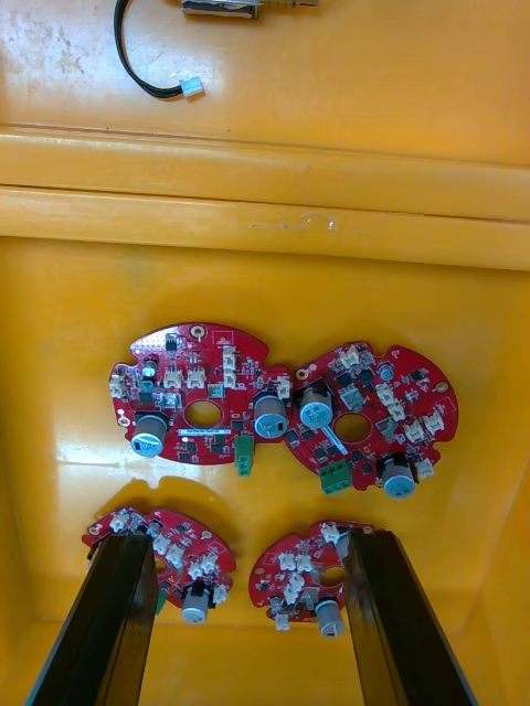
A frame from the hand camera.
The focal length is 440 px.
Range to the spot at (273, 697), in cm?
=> 26.8
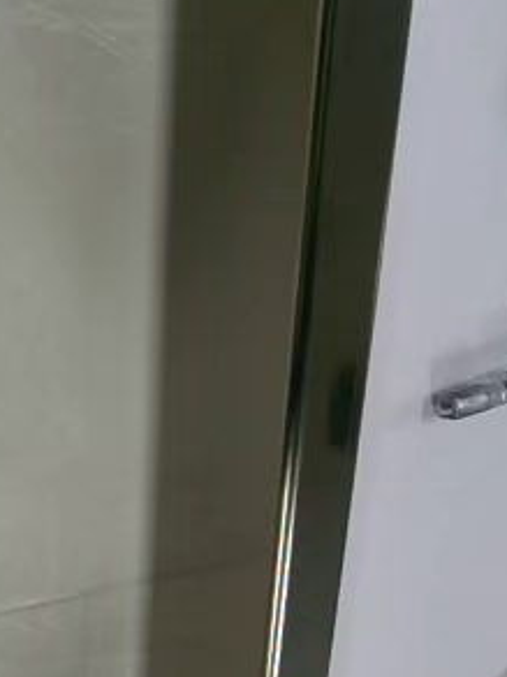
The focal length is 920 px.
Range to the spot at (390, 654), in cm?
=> 20.5
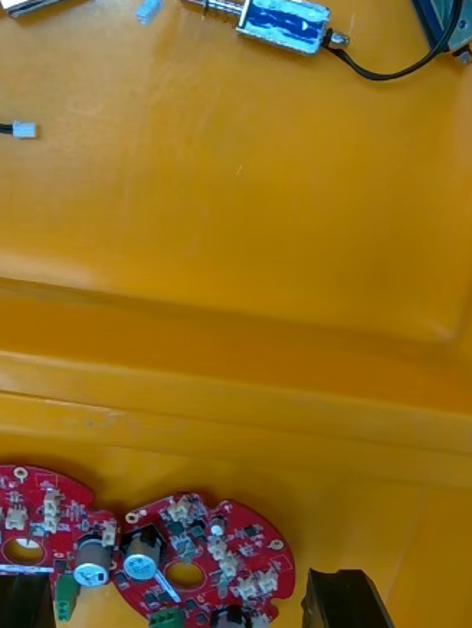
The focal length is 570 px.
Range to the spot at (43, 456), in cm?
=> 24.7
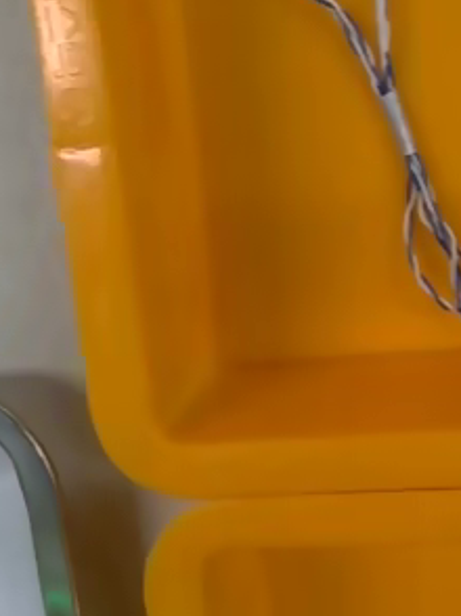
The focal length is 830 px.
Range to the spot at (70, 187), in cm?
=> 20.7
